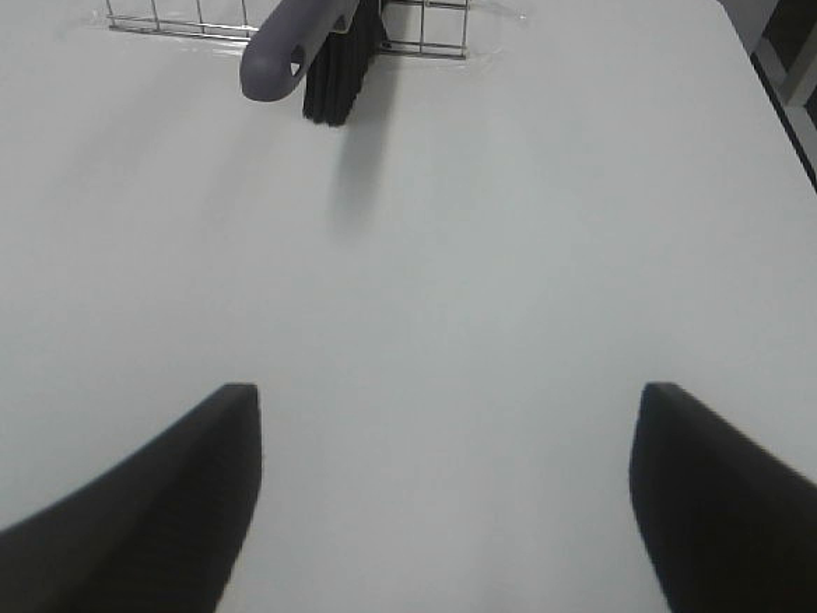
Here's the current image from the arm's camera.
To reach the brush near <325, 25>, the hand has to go left.
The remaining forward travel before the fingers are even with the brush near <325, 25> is 14 in.
